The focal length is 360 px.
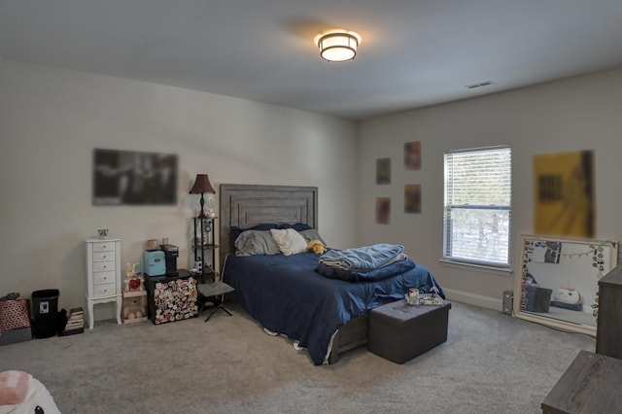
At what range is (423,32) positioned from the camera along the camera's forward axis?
2.72 meters

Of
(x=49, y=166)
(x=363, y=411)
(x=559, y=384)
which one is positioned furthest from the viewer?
(x=49, y=166)

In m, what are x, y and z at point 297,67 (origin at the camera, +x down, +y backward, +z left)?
(-1.36, -3.49, 0.13)

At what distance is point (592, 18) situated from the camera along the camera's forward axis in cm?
248

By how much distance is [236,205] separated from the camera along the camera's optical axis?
15.2 feet

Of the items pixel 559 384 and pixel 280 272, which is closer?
pixel 559 384

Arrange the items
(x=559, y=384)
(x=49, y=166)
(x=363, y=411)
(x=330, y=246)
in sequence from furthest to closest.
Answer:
(x=330, y=246) > (x=49, y=166) > (x=363, y=411) > (x=559, y=384)

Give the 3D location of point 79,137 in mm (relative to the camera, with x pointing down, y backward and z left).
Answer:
(-703, -3625, 2346)

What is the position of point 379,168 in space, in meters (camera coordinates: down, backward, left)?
(-0.60, -5.59, -1.07)

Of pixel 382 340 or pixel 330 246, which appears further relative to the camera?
pixel 330 246

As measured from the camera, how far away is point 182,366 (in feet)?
9.13

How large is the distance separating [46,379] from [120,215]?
1.73 metres

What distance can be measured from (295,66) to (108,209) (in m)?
2.45

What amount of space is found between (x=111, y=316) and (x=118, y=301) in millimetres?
340

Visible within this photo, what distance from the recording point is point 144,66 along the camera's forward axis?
3486 millimetres

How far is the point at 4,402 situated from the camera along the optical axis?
4.83 feet

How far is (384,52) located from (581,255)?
2860mm

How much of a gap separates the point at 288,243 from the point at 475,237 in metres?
2.36

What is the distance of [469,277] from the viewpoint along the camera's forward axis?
4.52m

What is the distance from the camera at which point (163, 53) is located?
10.4 ft

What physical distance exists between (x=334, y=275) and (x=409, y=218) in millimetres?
2376

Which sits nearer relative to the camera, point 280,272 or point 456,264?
point 280,272

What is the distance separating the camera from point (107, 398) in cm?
234
